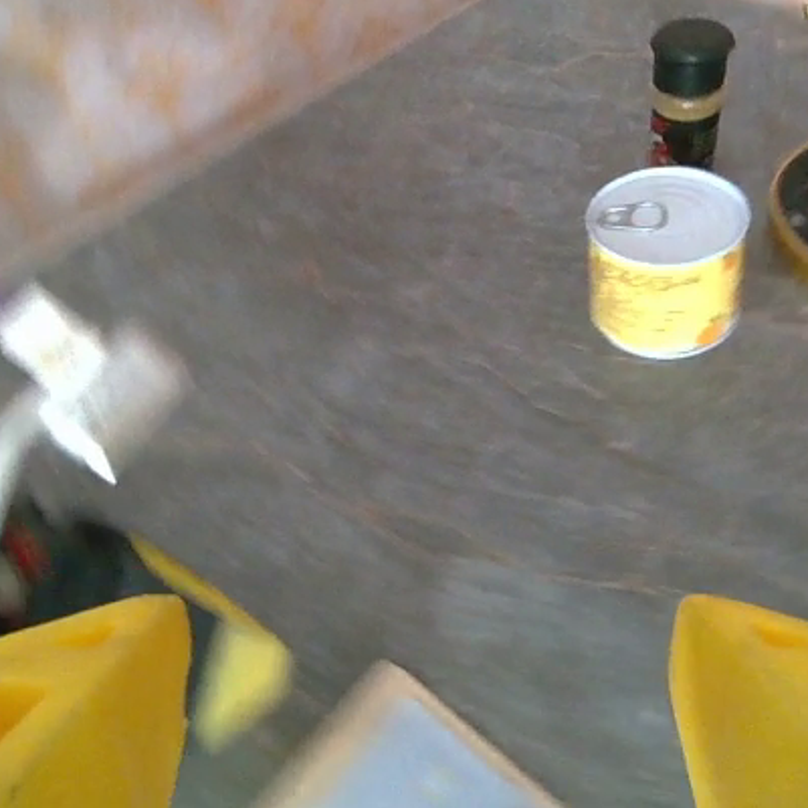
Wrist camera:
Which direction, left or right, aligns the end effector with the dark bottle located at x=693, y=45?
right
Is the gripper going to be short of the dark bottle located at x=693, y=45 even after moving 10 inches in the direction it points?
yes
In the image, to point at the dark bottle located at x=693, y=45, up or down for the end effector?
up
